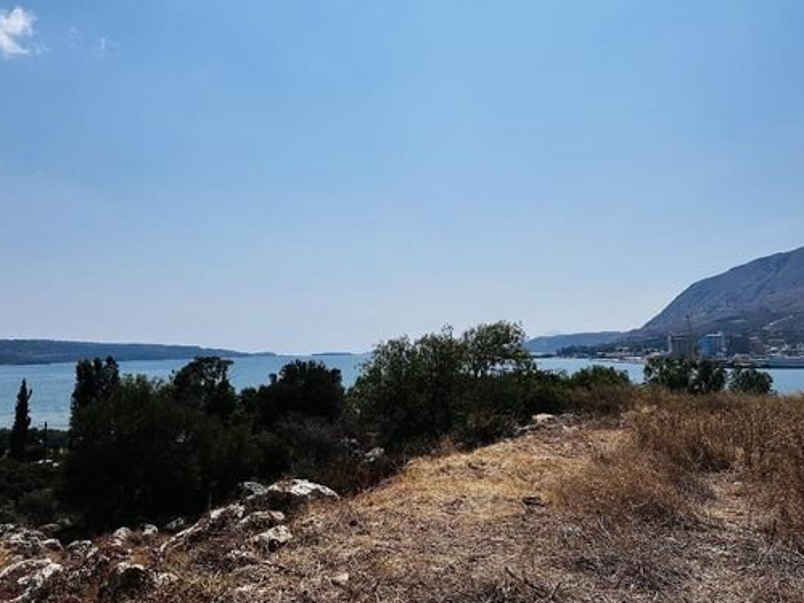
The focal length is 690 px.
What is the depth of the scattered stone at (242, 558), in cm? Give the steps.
Endpoints: (224, 557), (258, 557)
Actual size ≈ 30.1 cm
Size in the image = 258 − 224 = 34 px
Depth = focal length × actual size ÷ size in the image = 690 × 30.1 ÷ 34 = 610.9 cm
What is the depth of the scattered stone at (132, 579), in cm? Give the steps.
Endpoints: (109, 580), (151, 580)
Actual size ≈ 34.5 cm
Size in the image = 151 − 109 = 42 px
Depth = focal length × actual size ÷ size in the image = 690 × 34.5 ÷ 42 = 566.8 cm
